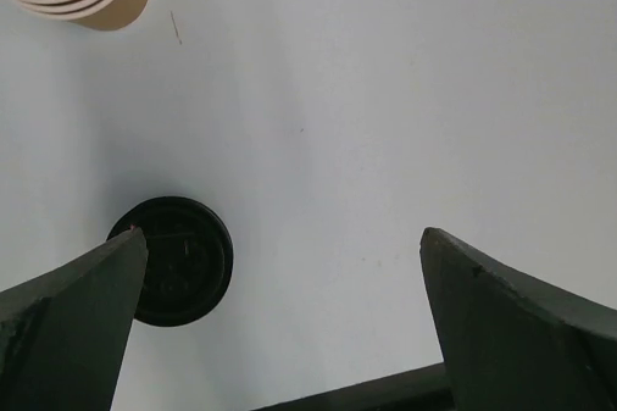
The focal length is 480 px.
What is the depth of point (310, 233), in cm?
38.1
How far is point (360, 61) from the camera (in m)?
0.37
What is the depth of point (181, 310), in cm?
33.8
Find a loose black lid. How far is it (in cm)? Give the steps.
Position in the image: (178, 259)
Endpoints: (155, 198), (197, 319)
Size in the image = √((197 − 155)² + (319 − 198)²) = 128 px
Actual size ≈ 9.1 cm
Depth = focal length × actual size ÷ size in the image = 480 × 9.1 ÷ 128 = 34.1 cm
